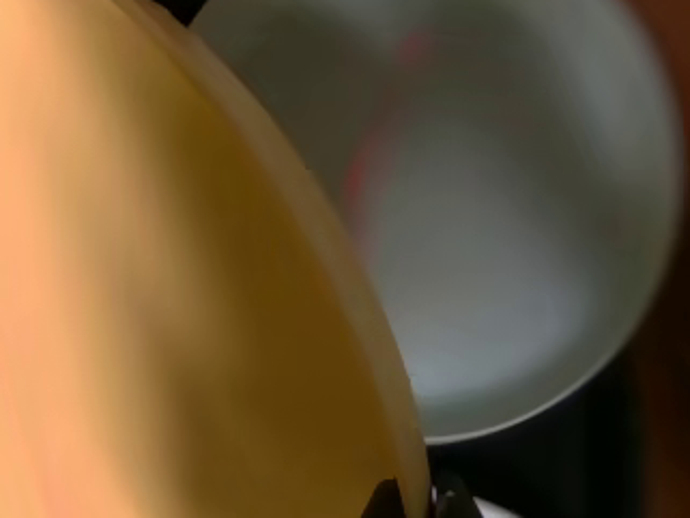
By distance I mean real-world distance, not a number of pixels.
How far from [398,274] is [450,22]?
11.1cm

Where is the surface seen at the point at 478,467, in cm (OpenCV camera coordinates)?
(5.4, 8.3, 27.3)

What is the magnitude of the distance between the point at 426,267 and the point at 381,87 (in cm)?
7.5

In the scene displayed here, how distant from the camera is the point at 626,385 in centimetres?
29.0

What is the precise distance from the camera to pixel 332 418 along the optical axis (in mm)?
111

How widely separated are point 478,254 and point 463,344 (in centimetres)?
3.6

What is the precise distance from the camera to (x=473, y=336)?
0.269 m

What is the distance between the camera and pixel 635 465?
0.286 meters

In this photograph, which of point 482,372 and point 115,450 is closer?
point 115,450

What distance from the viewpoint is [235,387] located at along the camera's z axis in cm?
11.9

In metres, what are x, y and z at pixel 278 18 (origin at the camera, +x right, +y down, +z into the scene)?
(-0.026, -0.095, 0.282)

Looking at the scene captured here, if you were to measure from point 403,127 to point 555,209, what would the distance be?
0.071 m

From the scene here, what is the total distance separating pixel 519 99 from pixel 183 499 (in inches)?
8.82

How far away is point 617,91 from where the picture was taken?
12.75 inches

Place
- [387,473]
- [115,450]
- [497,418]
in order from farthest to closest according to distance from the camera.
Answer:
1. [497,418]
2. [115,450]
3. [387,473]

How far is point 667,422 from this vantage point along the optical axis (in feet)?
0.976

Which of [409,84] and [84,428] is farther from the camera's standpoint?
[409,84]

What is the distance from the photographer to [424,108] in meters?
0.283

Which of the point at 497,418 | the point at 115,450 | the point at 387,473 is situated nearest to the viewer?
the point at 387,473

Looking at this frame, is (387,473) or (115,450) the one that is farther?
(115,450)

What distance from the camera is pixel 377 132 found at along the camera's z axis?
27.9 centimetres

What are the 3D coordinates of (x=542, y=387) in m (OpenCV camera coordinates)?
(0.078, 0.051, 0.267)

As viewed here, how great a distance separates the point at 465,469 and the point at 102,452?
0.570ft
